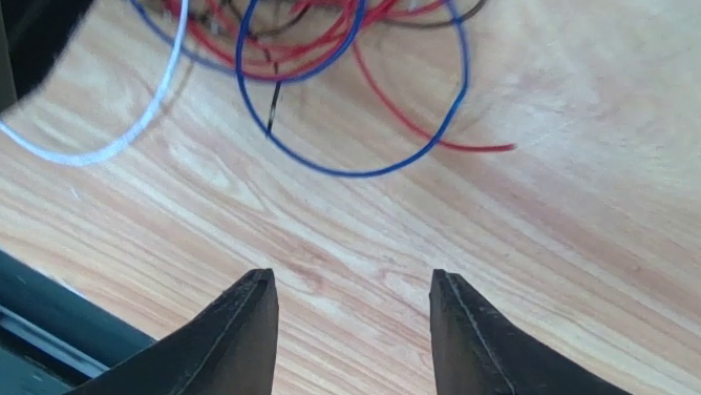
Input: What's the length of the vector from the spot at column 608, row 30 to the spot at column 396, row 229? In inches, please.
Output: 3.8 in
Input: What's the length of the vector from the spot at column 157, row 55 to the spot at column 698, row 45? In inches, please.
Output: 7.0 in
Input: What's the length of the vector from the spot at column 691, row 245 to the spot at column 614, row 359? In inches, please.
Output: 2.0 in
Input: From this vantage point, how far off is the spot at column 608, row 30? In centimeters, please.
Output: 21.5 cm
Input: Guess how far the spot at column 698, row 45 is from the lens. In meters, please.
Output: 0.214 m
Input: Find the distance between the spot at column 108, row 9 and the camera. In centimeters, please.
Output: 23.1 cm
